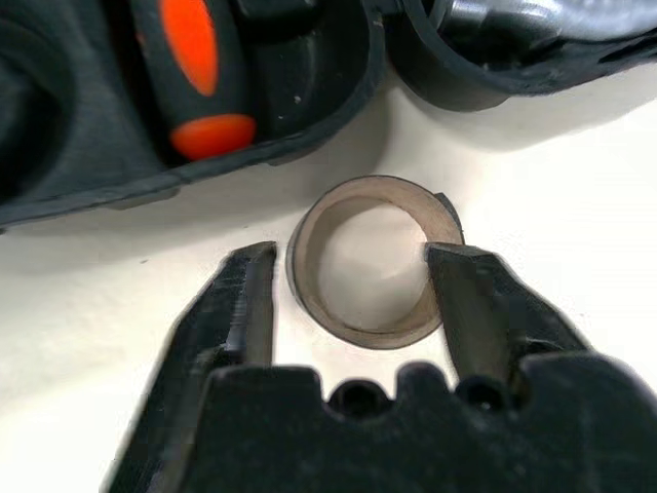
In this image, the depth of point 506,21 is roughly 12.7 cm.
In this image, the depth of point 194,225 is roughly 11.5 cm.
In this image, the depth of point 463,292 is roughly 8.8 cm.
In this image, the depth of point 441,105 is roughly 13.4 cm.
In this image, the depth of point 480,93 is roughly 12.5 cm.
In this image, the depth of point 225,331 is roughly 6.7 cm.
